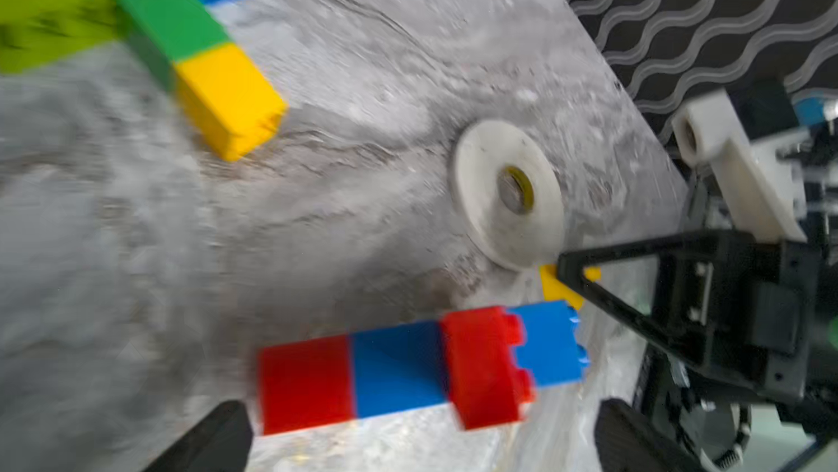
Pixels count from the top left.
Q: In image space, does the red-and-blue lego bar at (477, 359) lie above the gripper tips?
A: Yes
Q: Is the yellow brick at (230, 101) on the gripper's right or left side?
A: Left
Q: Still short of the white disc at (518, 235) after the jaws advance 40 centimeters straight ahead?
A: No
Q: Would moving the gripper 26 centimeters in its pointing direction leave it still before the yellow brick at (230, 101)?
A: No
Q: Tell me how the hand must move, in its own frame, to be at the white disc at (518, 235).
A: Right by 7.2 centimeters, down by 5.8 centimeters, forward by 19.0 centimeters
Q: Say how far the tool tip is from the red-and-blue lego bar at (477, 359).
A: 2.6 centimeters
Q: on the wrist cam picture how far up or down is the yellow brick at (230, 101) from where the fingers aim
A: Up by 5.1 centimeters
